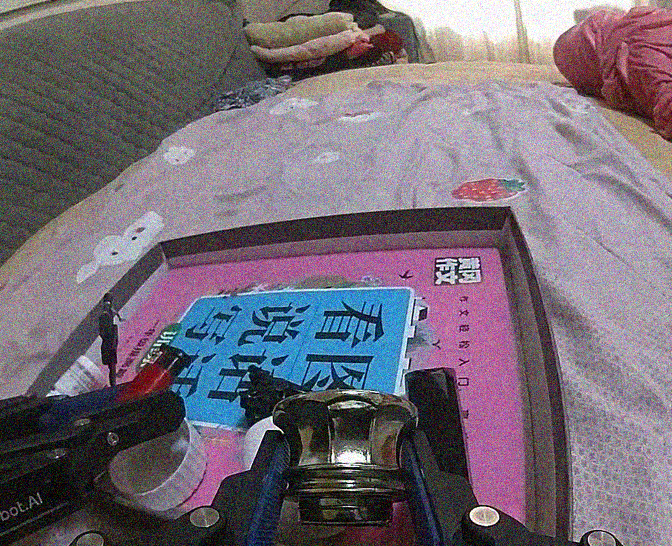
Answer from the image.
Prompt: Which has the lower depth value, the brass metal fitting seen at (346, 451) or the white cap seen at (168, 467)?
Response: The brass metal fitting, by the look of it.

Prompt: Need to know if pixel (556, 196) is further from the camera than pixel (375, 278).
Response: Yes.

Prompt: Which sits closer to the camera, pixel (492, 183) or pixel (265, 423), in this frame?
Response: Pixel (265, 423) is nearer.

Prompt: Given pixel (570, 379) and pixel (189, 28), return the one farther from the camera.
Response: The more distant is pixel (189, 28).

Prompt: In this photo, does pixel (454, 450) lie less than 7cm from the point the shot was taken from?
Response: No.

